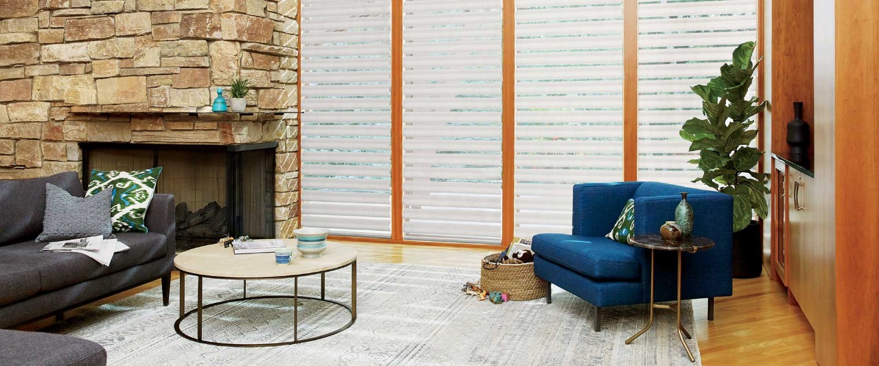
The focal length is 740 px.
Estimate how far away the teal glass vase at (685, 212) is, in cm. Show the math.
Endpoints: (684, 192), (684, 237)
Physical size ≈ 22.4 cm
Size in the image = 237 - 192 = 45 px
Depth = focal length * physical size / size in the image = 740 * 22.4 / 45 = 368.4 cm
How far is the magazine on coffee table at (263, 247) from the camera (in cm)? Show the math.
Endpoints: (232, 247), (286, 245)
Physical size ≈ 31.4 cm
Size in the image = sqrt((286 - 232)^2 + (247 - 245)^2) = 54 px
Depth = focal length * physical size / size in the image = 740 * 31.4 / 54 = 430.3 cm
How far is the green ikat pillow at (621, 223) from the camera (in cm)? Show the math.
Endpoints: (634, 199), (609, 239)
Physical size ≈ 27.4 cm
Size in the image = sqrt((634 - 609)^2 + (239 - 199)^2) = 47 px
Depth = focal length * physical size / size in the image = 740 * 27.4 / 47 = 431.4 cm
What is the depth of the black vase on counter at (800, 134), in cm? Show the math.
Endpoints: (798, 101), (798, 165)
Physical size ≈ 39.3 cm
Size in the image = 165 - 101 = 64 px
Depth = focal length * physical size / size in the image = 740 * 39.3 / 64 = 454.4 cm
